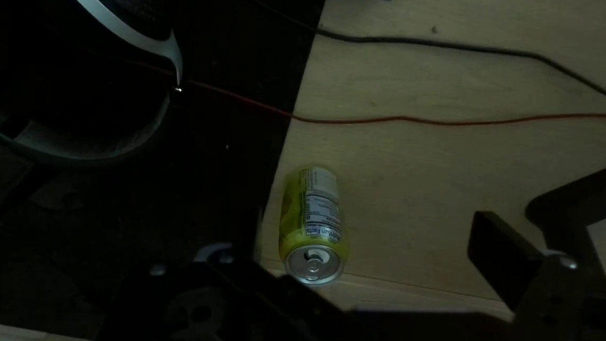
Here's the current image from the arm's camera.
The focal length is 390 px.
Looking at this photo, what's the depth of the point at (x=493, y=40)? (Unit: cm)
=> The image puts the point at (x=493, y=40) at a depth of 35.5 centimeters.
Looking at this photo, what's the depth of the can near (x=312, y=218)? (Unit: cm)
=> The image puts the can near (x=312, y=218) at a depth of 35.4 centimeters.
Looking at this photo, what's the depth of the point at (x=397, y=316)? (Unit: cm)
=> The image puts the point at (x=397, y=316) at a depth of 9.3 centimeters.
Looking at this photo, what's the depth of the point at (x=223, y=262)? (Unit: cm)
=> The image puts the point at (x=223, y=262) at a depth of 11.1 centimeters.
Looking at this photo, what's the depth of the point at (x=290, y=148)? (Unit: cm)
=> The image puts the point at (x=290, y=148) at a depth of 42.7 centimeters.
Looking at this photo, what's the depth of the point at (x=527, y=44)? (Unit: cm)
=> The image puts the point at (x=527, y=44) at a depth of 35.6 centimeters.
